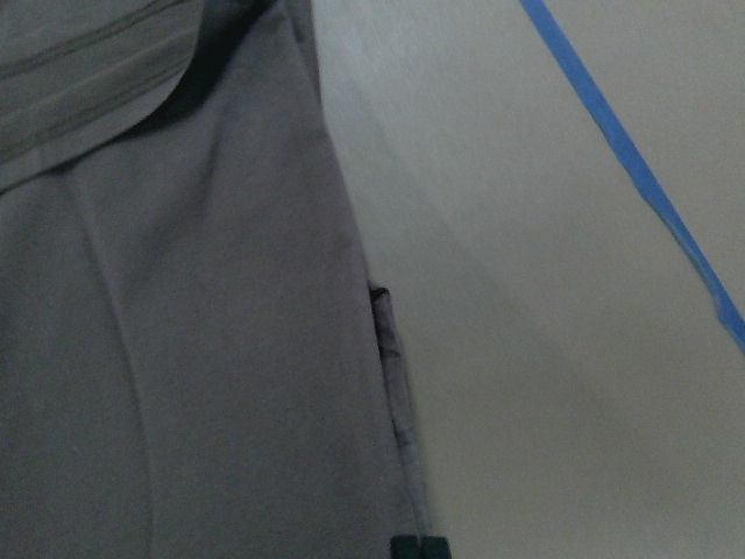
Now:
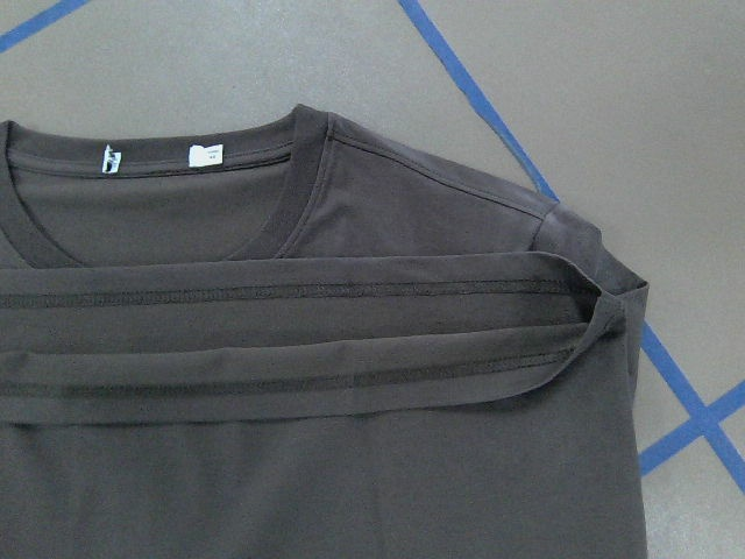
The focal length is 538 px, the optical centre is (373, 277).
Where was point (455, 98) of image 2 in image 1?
[618, 172]
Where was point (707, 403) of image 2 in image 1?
out of view
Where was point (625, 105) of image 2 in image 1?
out of view
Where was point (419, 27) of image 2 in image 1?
[577, 77]
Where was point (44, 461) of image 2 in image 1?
out of view
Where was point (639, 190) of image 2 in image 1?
out of view
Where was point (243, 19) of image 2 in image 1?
[360, 56]
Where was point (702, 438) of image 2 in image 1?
out of view
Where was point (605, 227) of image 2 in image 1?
out of view
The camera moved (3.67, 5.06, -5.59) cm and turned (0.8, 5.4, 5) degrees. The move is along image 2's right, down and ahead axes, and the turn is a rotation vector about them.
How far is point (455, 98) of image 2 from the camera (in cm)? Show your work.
In image 1: (618, 172)
Lens distortion: small
With the camera's turn undone = (618, 172) rotated by (-0.8, -5.4, -5) degrees = (549, 165)
Parallax in x = 549 - 455 = 94 px
Pixels from centre = 549 - 373 = 176 px
Depth = (focal length × move right - pixels from centre × move ahead) / parallax = (538 × 3.67 - 176 × (-5.59)) / 94 = (1974.46 - (-983.84)) / 94 = 2958.3 / 94 = 31.5 cm
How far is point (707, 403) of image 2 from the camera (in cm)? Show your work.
In image 1: out of view, so can't triangulate
Estimated depth ≈ 28.5 cm
